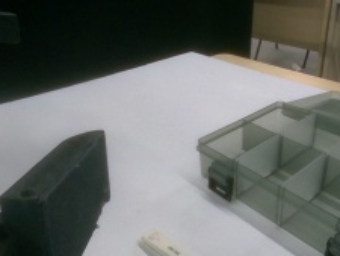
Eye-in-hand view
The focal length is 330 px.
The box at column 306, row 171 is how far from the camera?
roughly 10.0 inches
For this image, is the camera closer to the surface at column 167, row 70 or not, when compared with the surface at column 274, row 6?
yes
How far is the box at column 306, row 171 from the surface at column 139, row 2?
roughly 33.6 inches
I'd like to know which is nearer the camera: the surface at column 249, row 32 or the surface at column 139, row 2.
the surface at column 139, row 2
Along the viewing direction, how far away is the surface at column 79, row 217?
roughly 3.0 inches
